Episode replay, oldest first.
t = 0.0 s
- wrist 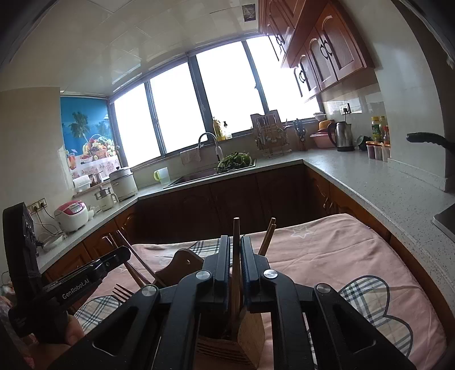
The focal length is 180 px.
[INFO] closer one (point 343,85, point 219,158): Point 343,85.
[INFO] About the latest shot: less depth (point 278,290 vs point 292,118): Point 278,290.
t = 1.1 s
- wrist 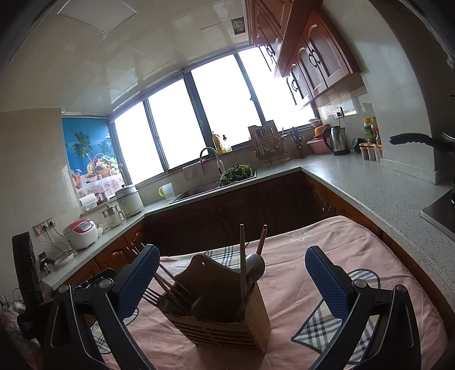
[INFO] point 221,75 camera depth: 1.77 m.
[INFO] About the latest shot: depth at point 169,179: 1.99 m.
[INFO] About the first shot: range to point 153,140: 2.03 m.
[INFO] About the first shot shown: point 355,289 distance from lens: 0.22 m.
